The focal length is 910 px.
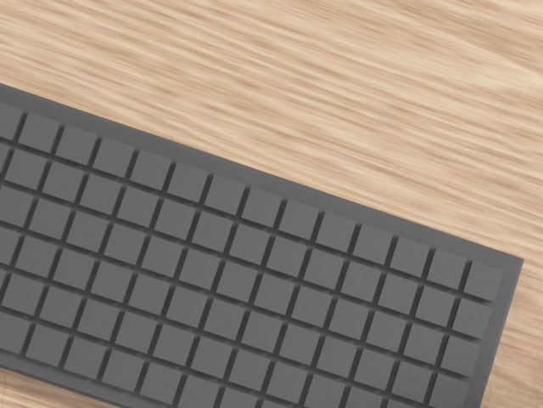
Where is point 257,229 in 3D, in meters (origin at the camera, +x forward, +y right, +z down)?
(0.445, -0.007, 0.012)

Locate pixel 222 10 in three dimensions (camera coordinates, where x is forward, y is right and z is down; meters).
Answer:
(0.469, -0.025, -0.099)

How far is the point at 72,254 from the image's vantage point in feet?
1.435

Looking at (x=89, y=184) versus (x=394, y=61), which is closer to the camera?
(x=89, y=184)

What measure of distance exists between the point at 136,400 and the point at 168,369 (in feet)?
0.071

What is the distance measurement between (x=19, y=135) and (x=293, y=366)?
17.4 cm

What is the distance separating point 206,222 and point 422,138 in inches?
4.72

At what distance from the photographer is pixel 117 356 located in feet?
1.423

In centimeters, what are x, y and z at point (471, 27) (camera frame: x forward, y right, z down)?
(47.4, 10.4, -9.1)

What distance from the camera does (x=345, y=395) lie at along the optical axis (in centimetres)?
44.0

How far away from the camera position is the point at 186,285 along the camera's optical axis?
0.441 m

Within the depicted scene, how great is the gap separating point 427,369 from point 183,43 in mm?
203

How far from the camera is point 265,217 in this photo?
443 millimetres

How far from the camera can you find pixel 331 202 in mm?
448

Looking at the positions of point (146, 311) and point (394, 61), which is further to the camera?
point (394, 61)

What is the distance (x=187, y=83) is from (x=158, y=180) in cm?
5.6

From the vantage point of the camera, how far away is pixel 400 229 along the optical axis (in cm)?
44.8

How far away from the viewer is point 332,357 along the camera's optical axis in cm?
43.8

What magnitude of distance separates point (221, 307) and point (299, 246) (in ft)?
0.157

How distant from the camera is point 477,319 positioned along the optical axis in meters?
0.443
